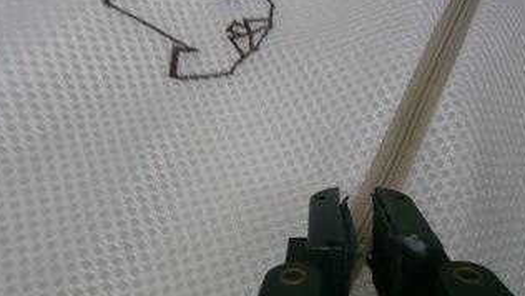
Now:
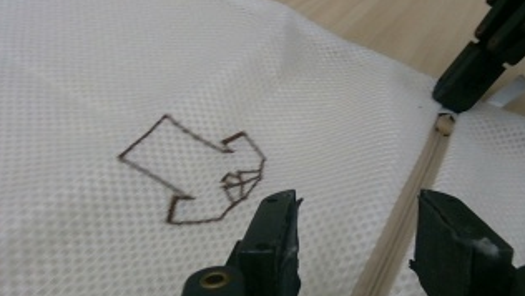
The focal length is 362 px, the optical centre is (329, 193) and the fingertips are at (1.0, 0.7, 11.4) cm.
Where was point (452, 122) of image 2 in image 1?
out of view
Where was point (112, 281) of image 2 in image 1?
[120, 137]
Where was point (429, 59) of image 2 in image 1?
out of view
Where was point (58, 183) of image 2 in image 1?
[39, 30]
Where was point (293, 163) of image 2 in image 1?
[307, 9]
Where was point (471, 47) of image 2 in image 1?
out of view
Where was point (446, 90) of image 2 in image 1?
out of view
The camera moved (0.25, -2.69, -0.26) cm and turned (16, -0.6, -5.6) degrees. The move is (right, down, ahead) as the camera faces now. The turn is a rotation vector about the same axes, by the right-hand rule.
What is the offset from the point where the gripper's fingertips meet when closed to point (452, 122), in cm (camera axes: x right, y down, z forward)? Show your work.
Match in image 1: out of view, so can't triangulate
Depth by eye ~ 22.4 cm
Right of the camera = (x - centre x) * depth / focal length = (452 - 329) * 22.4 / 362 = 7.6 cm
Down from the camera = (y - centre y) * depth / focal length = (122 - 193) * 22.4 / 362 = -4.4 cm
From the fingertips = (right, down, depth) - fingertips = (7.6, -4.4, 22.4) - (1.0, 0.7, 11.4) = (6.6, -5.1, 11.0) cm
Would the fingertips close on that exact spot? no
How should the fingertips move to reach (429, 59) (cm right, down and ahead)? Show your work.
Match in image 1: out of view, so can't triangulate
Depth by eye ~ 27.8 cm
Right of the camera ~ 7.8 cm
Down from the camera ~ -10.4 cm
From the fingertips = (right, down, depth) - fingertips = (7.8, -10.4, 27.8) - (1.0, 0.7, 11.4) = (6.8, -11.1, 16.4) cm
Would the fingertips close on that exact spot? no
